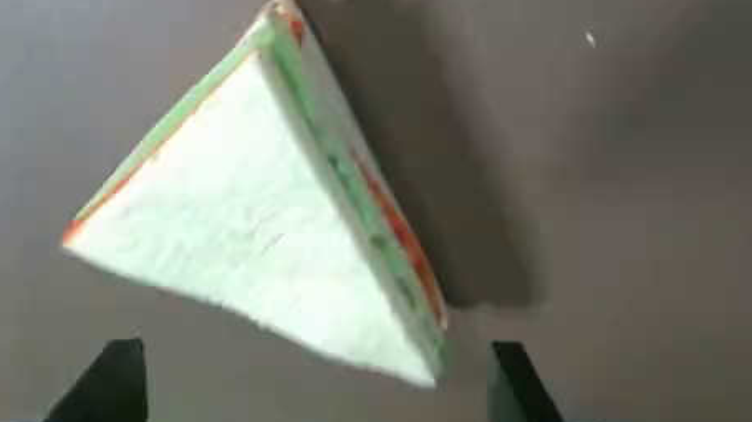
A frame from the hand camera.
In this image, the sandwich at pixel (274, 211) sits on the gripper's left.
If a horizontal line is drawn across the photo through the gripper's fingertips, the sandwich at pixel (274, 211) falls above it.
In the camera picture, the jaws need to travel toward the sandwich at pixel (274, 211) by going up.
